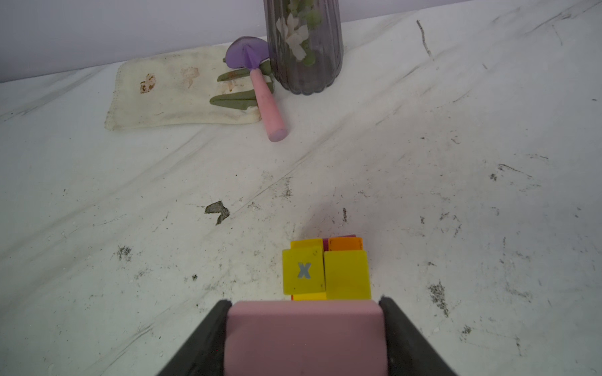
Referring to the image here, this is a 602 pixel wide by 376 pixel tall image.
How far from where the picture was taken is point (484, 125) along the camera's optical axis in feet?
0.897

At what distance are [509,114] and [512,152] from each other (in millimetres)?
50

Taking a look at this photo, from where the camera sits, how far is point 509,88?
28.5 cm

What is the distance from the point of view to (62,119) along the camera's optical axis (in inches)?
14.29

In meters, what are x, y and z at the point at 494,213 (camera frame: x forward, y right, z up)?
(0.241, 0.209, -0.025)

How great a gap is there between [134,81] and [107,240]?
0.762ft

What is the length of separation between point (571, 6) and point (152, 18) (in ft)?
2.034

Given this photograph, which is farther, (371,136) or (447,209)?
(371,136)

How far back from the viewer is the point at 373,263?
240 mm

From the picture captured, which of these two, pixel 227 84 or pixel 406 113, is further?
pixel 227 84

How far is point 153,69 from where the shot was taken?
1.172 ft

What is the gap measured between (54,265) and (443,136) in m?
0.504

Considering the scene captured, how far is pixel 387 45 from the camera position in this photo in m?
0.330

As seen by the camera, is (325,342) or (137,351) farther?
(137,351)

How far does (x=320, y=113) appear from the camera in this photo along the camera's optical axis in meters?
0.307

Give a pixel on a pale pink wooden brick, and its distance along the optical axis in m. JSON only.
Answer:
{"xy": [304, 341], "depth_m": 0.084}

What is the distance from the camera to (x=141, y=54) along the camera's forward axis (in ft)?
1.283

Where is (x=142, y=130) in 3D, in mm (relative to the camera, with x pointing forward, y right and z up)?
(335, -235, 81)
